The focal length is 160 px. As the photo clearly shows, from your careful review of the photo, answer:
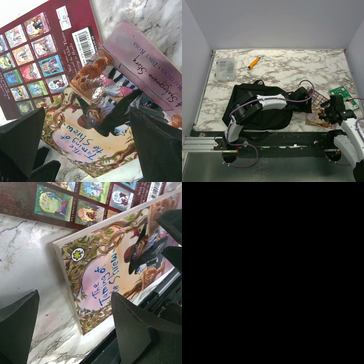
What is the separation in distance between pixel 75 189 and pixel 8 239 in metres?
0.07

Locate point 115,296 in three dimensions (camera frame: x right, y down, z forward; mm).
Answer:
(20, 19, 134)

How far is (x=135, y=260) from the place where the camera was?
8.02 inches

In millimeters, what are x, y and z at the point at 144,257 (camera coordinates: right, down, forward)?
(68, -21, 214)

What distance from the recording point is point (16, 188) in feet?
0.35

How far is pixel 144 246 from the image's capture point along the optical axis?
0.20 meters

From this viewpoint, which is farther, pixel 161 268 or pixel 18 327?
pixel 161 268

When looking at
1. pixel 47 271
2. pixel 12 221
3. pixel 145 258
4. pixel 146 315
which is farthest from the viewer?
pixel 145 258

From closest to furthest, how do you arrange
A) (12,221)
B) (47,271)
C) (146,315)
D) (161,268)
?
(146,315) < (12,221) < (47,271) < (161,268)

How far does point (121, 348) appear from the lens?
112mm

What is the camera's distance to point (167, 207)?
0.641ft

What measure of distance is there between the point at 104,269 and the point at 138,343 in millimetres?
102

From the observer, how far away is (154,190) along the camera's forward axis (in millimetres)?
196

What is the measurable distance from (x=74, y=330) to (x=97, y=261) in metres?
0.10

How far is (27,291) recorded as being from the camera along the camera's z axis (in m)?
0.15

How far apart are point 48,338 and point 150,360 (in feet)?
0.45

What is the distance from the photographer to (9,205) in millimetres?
107

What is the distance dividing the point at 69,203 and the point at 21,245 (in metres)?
0.05

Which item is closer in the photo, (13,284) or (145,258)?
(13,284)

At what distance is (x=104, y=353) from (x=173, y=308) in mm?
144

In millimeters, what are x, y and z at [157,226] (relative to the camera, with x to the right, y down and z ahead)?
(80, -56, 200)

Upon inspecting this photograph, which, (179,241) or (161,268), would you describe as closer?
(179,241)

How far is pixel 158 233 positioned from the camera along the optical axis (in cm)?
20.8
